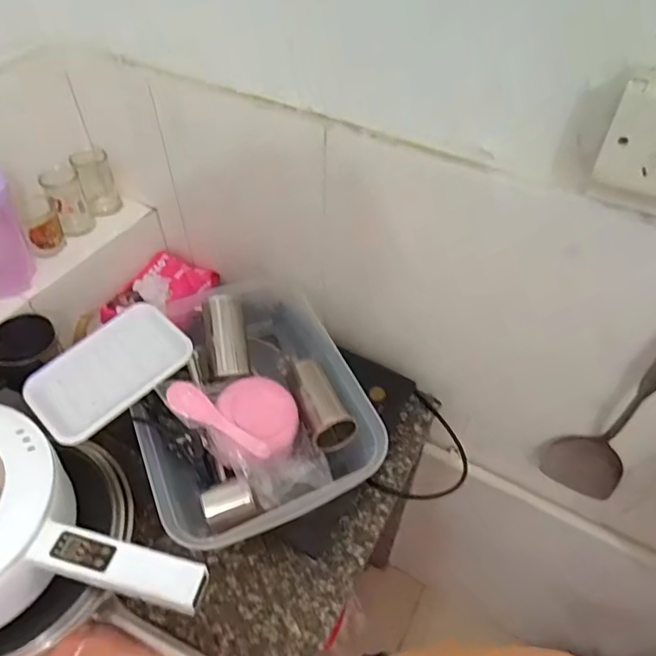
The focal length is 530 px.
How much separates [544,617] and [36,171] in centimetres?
140.4

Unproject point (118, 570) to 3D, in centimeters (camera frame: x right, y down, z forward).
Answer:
(-20.2, 23.4, 51.1)

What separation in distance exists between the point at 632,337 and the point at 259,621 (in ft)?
1.729

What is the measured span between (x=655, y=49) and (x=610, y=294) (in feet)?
0.821

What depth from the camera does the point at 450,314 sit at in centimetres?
76.0

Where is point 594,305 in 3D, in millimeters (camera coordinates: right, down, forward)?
(297, -25, 590)

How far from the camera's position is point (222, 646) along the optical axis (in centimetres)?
59.7

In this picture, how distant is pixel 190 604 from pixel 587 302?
521 mm

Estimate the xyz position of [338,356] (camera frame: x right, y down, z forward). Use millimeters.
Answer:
(14, 38, 692)

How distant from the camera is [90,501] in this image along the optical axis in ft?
2.085

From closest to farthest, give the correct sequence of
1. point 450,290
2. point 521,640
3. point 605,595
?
1. point 450,290
2. point 605,595
3. point 521,640

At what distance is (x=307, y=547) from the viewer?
632mm

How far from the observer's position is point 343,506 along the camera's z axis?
0.690m

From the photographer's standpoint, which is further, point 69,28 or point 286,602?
point 69,28

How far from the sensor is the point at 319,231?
71.0 centimetres

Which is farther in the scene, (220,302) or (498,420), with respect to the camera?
(498,420)

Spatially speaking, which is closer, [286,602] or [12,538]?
[12,538]

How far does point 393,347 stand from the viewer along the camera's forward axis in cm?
84.9

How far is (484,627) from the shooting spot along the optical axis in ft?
4.449

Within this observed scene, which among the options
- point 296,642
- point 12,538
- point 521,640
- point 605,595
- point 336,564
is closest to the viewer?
point 12,538

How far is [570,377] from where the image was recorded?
2.225ft

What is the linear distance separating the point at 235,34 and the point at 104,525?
82.2 centimetres

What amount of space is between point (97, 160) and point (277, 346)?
0.394m
